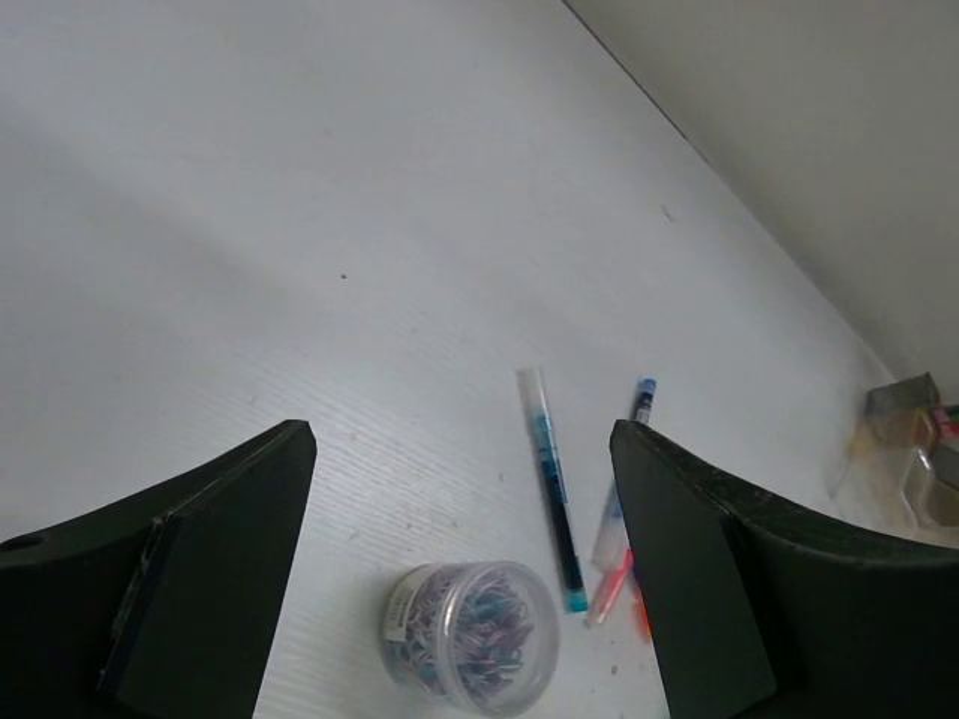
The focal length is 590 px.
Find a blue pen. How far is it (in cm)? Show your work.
Position in the image: (531, 378)
Endpoints: (528, 368), (576, 611)
Span in the image = sqrt((576 - 528)**2 + (611 - 368)**2) = 248 px
Physical span ~ 14.0 cm
Depth = focal length * physical span / span in the image = 590 * 14.0 / 248 = 33.3 cm
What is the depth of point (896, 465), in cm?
58.1
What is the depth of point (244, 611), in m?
0.107
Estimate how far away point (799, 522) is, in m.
0.081
